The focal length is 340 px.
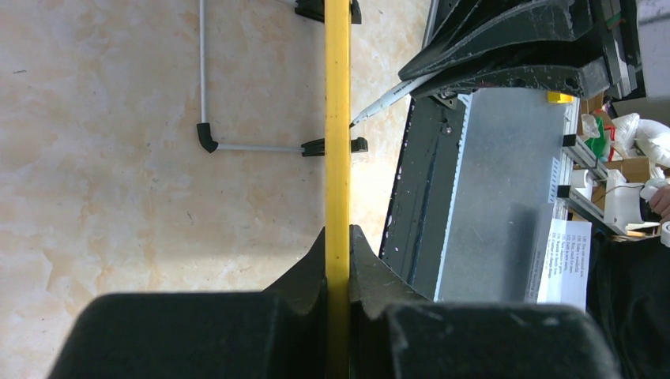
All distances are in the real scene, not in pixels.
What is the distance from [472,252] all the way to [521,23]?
437 mm

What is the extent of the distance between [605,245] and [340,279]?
122.3cm

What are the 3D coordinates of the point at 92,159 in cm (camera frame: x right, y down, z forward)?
(-18.0, -2.2, 24.4)

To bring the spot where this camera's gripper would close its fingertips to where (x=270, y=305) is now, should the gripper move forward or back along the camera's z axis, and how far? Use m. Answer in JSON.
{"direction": "back", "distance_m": 0.116}

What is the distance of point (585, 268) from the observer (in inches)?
26.90

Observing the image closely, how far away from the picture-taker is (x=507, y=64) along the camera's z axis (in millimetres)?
203

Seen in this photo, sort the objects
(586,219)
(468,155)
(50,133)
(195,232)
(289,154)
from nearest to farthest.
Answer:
(50,133)
(195,232)
(289,154)
(468,155)
(586,219)

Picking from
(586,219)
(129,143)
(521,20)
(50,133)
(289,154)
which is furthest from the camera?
(586,219)

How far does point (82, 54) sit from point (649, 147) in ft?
11.35

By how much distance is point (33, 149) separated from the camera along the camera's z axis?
224 mm

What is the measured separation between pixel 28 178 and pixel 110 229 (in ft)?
0.19

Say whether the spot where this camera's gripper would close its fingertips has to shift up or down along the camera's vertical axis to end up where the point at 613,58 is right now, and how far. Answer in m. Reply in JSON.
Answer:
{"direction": "up", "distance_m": 0.082}

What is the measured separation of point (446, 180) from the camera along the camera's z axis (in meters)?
0.51

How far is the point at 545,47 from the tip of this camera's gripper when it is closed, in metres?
0.15

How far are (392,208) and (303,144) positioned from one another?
152 mm

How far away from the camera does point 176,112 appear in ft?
0.92

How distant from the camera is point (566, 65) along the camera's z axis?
0.559ft

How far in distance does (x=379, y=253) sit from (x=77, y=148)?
32.0 centimetres

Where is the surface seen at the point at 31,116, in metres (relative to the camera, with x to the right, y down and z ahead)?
(-0.205, -0.049, 0.224)

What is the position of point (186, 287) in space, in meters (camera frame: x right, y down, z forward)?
(-0.129, 0.082, 0.285)

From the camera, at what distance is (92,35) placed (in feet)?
0.80

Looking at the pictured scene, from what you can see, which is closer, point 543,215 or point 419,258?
point 419,258

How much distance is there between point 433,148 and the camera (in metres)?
0.49

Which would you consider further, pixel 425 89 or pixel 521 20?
pixel 425 89

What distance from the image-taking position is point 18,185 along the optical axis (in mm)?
220

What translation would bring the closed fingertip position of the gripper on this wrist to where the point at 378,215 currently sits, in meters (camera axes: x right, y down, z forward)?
(0.046, 0.013, 0.277)

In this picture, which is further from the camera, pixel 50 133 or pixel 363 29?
pixel 363 29
